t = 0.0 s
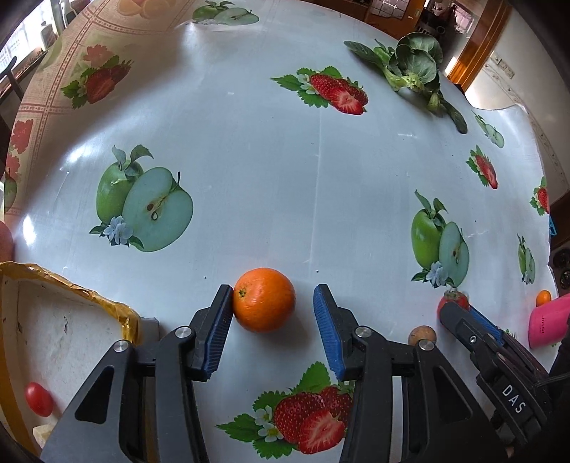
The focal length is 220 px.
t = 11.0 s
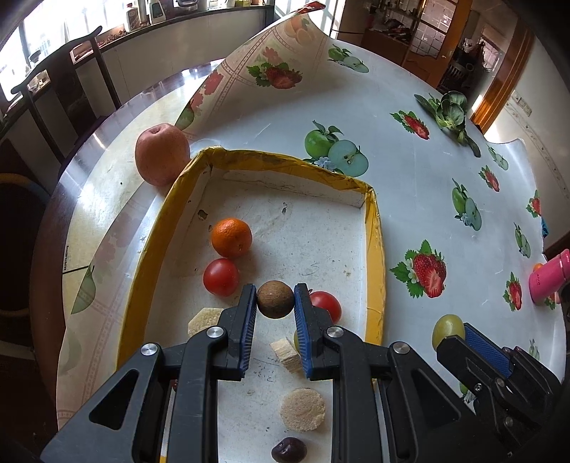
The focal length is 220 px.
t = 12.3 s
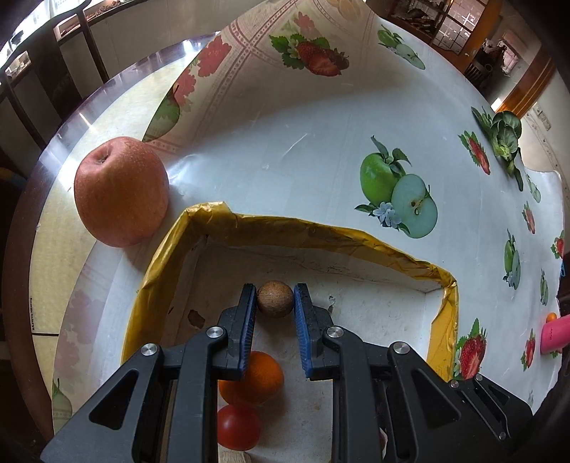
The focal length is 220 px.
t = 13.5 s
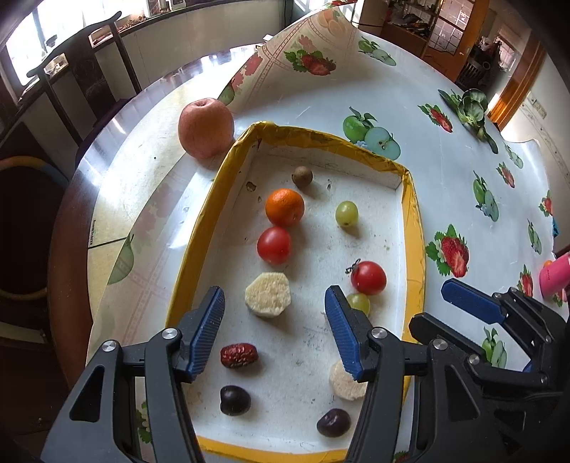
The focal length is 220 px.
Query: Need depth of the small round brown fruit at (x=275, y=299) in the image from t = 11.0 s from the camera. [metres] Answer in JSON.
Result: {"value_m": 0.111}
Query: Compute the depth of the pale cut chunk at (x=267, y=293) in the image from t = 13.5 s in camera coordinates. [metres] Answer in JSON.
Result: {"value_m": 0.154}
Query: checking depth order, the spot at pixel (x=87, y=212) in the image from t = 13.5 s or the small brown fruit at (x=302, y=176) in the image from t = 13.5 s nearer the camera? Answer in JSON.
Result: {"value": "small brown fruit at (x=302, y=176) in the image from t = 13.5 s"}
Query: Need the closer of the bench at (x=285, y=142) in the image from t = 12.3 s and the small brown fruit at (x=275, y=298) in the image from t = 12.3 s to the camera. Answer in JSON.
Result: {"value": "small brown fruit"}
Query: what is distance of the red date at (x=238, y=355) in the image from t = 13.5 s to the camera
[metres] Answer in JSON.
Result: {"value_m": 0.147}
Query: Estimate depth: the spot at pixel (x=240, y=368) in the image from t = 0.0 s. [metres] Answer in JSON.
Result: {"value_m": 0.114}
